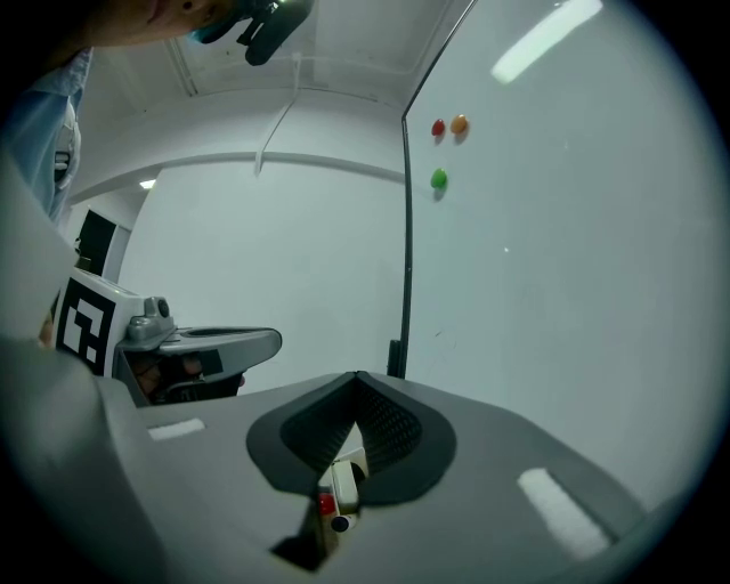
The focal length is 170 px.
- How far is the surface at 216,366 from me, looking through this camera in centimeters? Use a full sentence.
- The distance from the camera to the surface at 216,366 is 9.8 centimetres.
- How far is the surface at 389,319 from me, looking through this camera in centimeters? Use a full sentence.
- The distance from the camera to the surface at 389,319 is 90.0 centimetres.
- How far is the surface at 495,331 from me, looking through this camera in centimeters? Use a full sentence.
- The distance from the camera to the surface at 495,331 is 11.6 centimetres.
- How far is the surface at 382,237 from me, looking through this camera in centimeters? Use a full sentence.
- The distance from the camera to the surface at 382,237 is 97.3 centimetres.
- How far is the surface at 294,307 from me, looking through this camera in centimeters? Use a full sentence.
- The distance from the camera to the surface at 294,307 is 81.6 centimetres.
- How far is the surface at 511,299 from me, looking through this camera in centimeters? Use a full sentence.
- The distance from the camera to the surface at 511,299 is 10.6 centimetres.
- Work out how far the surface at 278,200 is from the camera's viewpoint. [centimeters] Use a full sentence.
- The estimated depth of the surface at 278,200 from the camera is 88.1 centimetres.
